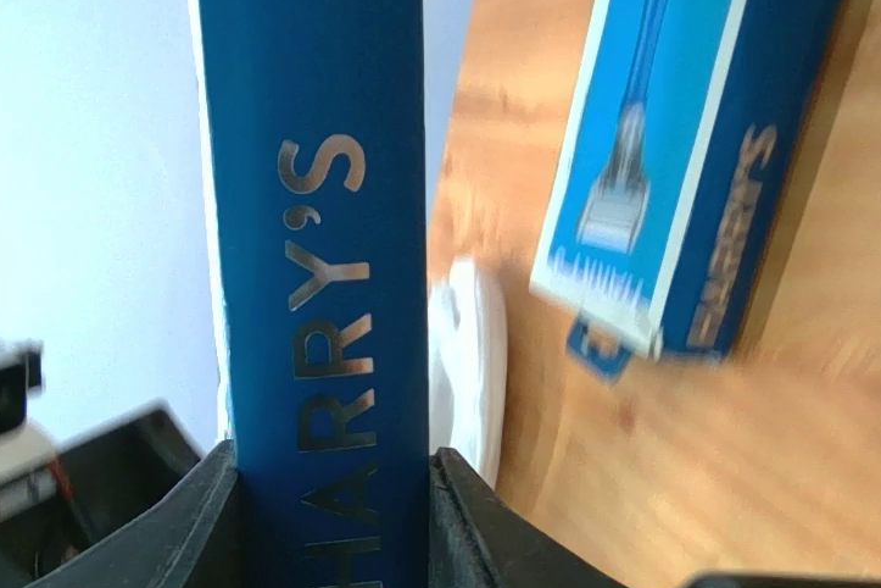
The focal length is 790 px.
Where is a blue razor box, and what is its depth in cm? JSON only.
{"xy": [302, 1], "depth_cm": 10.8}
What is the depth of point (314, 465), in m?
0.127
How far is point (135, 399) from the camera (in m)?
0.756
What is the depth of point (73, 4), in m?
0.632
